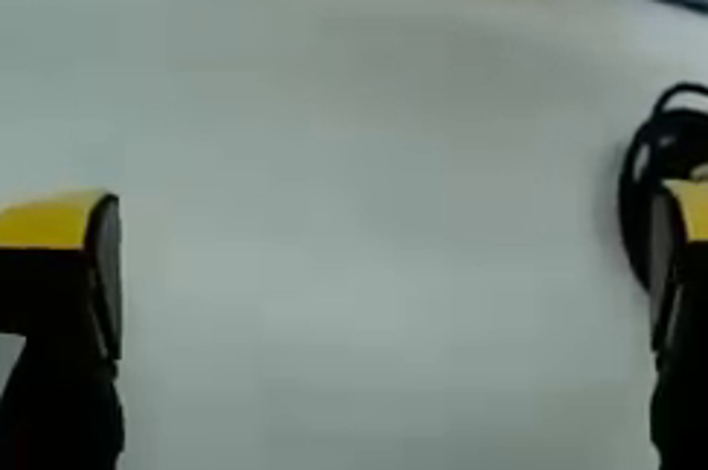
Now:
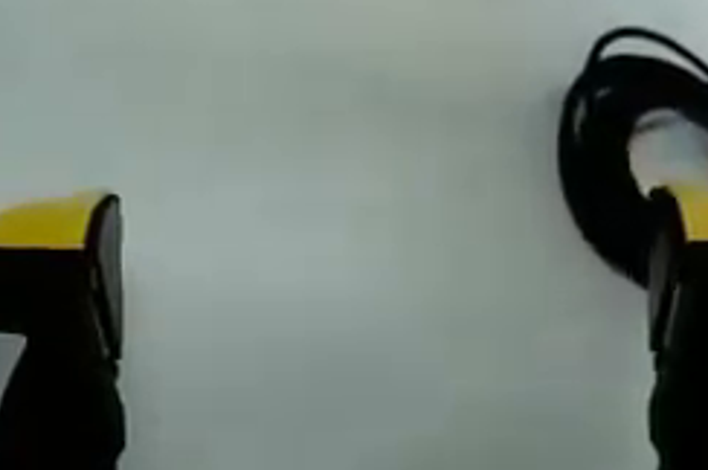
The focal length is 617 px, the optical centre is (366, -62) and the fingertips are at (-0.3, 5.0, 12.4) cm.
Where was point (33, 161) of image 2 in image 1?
[69, 158]
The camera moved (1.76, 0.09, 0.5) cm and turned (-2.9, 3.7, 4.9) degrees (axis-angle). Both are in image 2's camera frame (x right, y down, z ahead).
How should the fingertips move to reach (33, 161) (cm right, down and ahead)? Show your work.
Match in image 1: (69, 158)
Lens distortion: too large to triangulate
Estimated depth ≈ 14.4 cm
Right of the camera ≈ -9.2 cm
Down from the camera ≈ 6.1 cm
Offset = (right, down, depth) - fingertips = (-9.2, 6.1, 14.4) - (-0.3, 5.0, 12.4) = (-8.9, 1.1, 2.0) cm
Would the fingertips close on that exact spot? no
